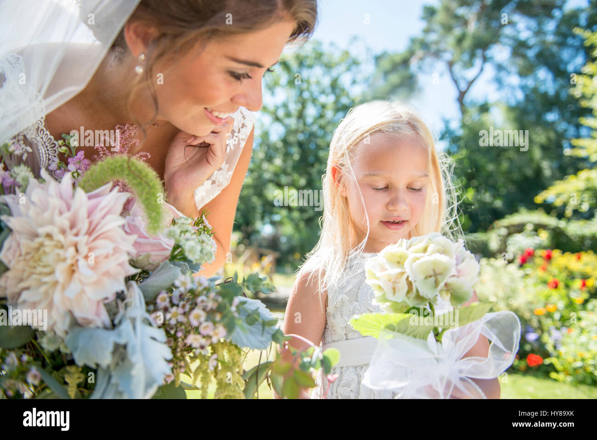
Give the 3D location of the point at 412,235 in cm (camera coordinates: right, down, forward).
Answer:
(53, 7, 225)

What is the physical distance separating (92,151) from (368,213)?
3.78 feet

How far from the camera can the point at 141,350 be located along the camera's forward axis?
969 millimetres

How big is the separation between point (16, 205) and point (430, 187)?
5.64ft

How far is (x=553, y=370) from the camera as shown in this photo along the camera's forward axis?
22.3ft

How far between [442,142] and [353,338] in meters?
1.17

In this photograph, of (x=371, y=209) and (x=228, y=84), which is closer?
(x=228, y=84)

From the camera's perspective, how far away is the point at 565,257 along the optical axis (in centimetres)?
768

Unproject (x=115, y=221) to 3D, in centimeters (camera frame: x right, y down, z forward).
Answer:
(-39, 0, 104)

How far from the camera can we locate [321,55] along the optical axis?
1644 centimetres

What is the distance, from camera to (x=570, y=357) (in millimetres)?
5809

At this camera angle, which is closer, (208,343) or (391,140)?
(208,343)

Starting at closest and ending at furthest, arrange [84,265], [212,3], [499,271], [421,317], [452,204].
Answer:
[84,265], [421,317], [212,3], [452,204], [499,271]

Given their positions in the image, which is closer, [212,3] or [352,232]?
[212,3]

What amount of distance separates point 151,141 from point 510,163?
2057cm

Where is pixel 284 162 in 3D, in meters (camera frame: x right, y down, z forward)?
(-0.46, -1.89, 15.76)

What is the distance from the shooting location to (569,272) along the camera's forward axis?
7.68 metres

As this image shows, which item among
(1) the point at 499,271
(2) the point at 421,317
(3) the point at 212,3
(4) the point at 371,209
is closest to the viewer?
(2) the point at 421,317

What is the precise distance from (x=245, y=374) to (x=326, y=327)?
675 millimetres

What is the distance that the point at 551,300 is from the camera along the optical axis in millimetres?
6871

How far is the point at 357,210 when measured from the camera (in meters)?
2.00

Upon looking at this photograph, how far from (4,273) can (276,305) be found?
1048 centimetres

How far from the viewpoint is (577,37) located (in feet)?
63.3
